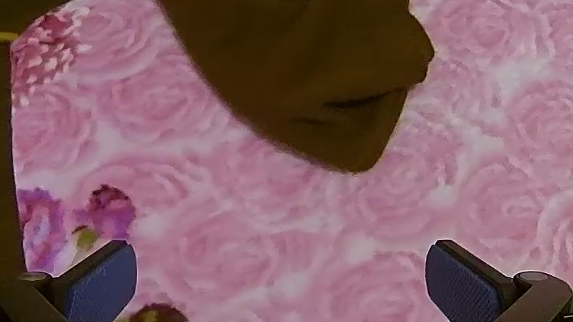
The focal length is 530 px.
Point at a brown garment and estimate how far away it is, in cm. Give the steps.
Pixel: (299, 27)
Edges: (202, 74), (411, 14)
Apparent size = √((411 − 202)² + (74 − 14)²) = 217 px
Physical size ≈ 22.4 cm
Distance = focal length × physical size ÷ apparent size = 530 × 22.4 ÷ 217 = 54.7 cm
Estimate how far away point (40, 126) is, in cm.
49.1
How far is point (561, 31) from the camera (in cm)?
54.1
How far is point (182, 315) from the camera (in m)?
0.413
